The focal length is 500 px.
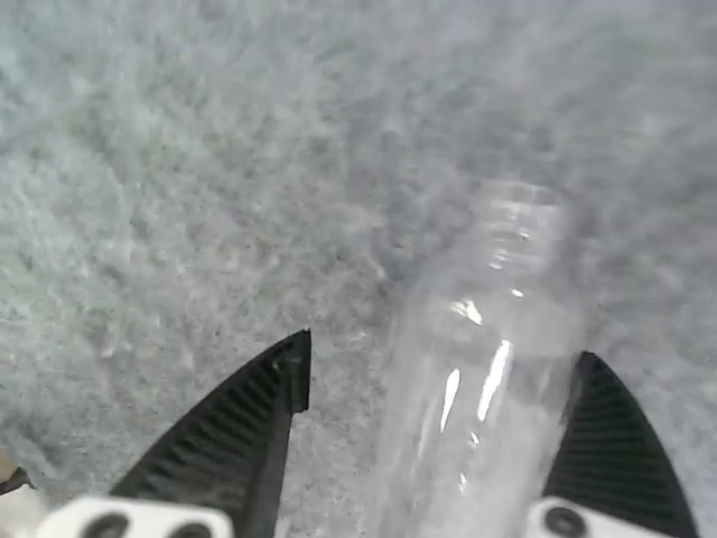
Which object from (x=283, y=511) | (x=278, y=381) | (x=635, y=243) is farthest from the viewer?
(x=283, y=511)

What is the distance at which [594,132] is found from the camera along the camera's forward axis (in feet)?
0.415

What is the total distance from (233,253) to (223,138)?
0.105ft

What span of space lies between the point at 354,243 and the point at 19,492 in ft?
0.508

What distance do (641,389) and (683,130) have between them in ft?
0.259

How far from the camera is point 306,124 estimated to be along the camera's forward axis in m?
0.129

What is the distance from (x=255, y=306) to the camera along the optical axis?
15.0cm

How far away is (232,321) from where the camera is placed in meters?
0.152

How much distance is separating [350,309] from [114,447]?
0.321 feet

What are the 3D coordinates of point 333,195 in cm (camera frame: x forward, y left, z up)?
(13.5, 1.0, 2.0)

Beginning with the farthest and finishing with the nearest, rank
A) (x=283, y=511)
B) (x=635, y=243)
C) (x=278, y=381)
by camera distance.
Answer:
(x=283, y=511), (x=635, y=243), (x=278, y=381)

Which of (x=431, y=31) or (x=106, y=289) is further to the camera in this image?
(x=106, y=289)

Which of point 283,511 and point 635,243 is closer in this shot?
point 635,243

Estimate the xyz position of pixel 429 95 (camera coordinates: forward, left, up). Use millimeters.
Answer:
(125, -15, 43)

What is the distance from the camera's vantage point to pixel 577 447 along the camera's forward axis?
9.2cm

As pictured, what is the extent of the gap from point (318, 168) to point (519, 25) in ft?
0.193

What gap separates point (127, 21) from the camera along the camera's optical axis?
12.1cm

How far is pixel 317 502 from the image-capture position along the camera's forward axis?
0.602 feet

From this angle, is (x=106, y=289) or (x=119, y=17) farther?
(x=106, y=289)

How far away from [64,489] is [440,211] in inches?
6.59

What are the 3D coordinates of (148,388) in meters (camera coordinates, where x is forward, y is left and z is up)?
(0.163, 0.071, -0.038)

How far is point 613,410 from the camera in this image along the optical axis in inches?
4.06

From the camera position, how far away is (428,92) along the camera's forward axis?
0.124 meters
